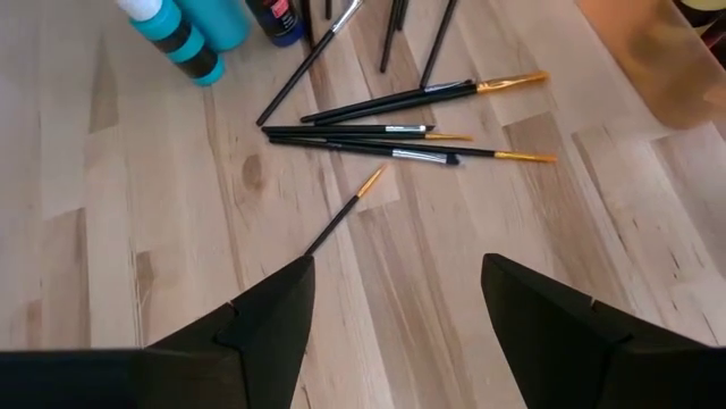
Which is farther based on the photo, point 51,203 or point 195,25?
point 51,203

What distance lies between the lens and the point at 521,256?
25.3 centimetres

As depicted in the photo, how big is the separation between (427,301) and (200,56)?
0.259m

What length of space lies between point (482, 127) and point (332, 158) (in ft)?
0.387

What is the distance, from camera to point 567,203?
256mm

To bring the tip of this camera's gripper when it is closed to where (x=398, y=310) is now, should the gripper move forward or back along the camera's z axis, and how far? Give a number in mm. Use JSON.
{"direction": "forward", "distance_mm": 148}

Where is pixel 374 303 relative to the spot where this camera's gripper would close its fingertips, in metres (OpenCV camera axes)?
(-0.008, 0.052, 0.151)

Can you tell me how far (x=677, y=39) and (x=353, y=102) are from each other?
215 millimetres

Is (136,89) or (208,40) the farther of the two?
(136,89)

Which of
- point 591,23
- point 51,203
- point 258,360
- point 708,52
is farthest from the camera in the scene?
point 51,203

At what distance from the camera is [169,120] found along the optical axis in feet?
1.074

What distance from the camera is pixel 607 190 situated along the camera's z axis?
0.834 ft

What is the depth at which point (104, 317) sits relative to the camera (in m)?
0.291

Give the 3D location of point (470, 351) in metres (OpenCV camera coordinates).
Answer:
(0.066, 0.098, 0.243)

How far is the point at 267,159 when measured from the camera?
30.2 centimetres

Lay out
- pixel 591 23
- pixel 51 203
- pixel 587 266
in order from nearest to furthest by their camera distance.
pixel 587 266
pixel 591 23
pixel 51 203

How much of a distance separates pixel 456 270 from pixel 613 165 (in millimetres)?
133

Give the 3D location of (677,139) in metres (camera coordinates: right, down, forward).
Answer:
(0.215, -0.045, 0.255)

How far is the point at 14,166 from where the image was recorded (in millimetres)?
343

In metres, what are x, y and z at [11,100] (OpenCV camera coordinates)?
(-0.358, -0.103, 0.364)

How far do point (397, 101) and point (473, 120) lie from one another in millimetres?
61

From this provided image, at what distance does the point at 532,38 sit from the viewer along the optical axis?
0.291m

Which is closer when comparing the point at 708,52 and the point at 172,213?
the point at 708,52

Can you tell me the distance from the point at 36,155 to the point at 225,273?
0.761 ft

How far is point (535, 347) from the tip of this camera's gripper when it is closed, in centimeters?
4.1

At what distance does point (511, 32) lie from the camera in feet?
0.968

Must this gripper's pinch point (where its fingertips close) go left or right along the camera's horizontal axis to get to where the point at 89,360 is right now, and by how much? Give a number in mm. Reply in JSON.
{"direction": "left", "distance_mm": 37}
